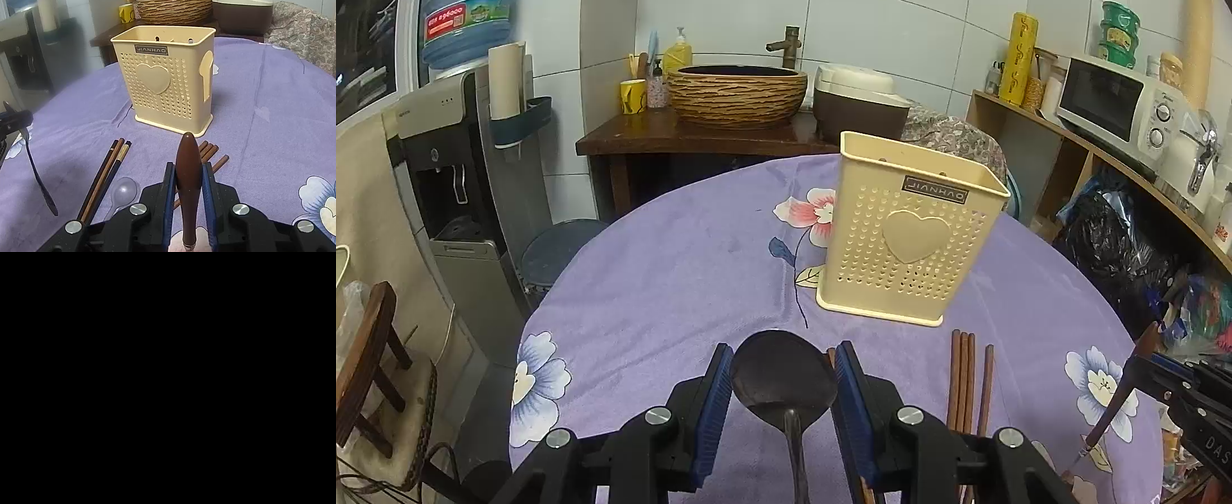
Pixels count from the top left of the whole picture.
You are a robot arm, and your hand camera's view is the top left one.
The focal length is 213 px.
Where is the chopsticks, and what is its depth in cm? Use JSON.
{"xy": [105, 178], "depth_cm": 27.7}
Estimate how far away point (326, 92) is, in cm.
39.3
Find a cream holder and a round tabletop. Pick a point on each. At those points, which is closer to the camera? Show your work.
Cream holder: at (166, 78), depth ≈ 28.4 cm
Round tabletop: at (275, 113), depth ≈ 36.0 cm
Compare the depths: 28.4 < 36.0
Closer: cream holder
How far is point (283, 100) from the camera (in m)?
0.384
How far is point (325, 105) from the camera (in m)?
0.360
